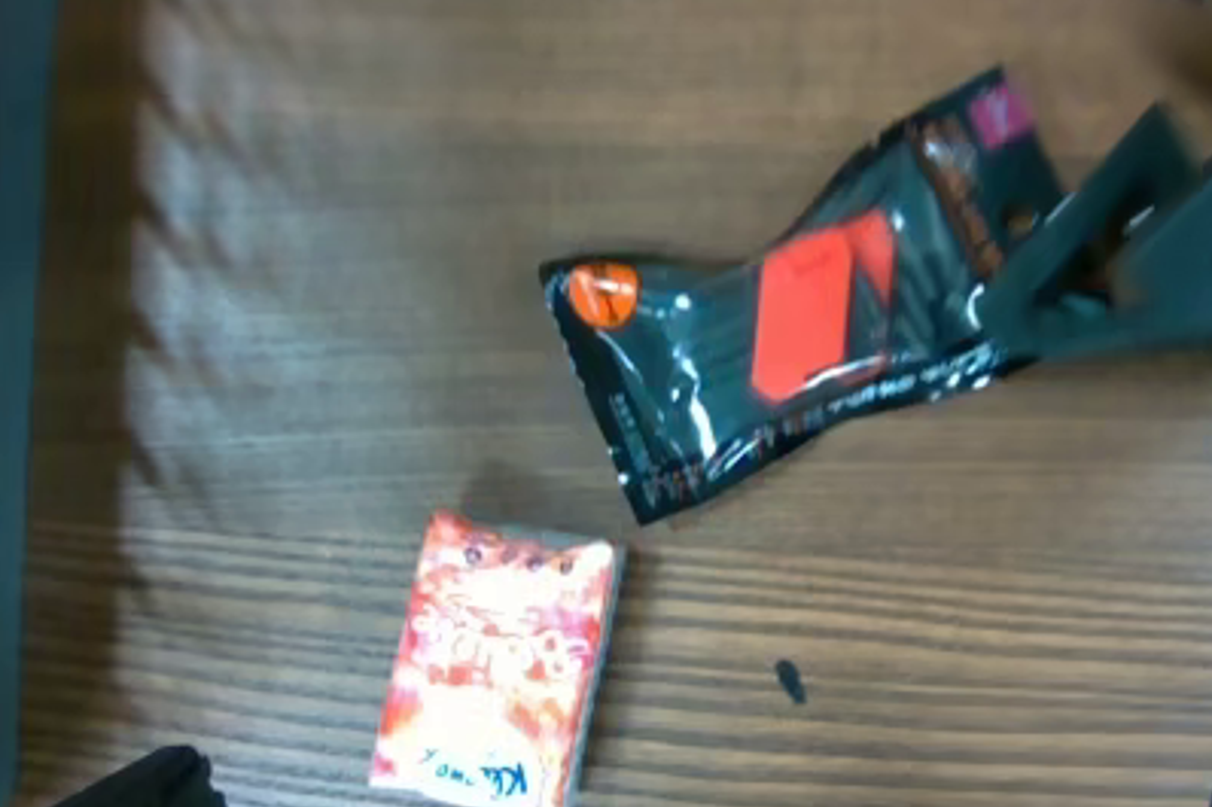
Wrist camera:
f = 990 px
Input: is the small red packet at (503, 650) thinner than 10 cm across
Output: yes
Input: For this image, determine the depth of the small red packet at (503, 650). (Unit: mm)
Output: about 246 mm
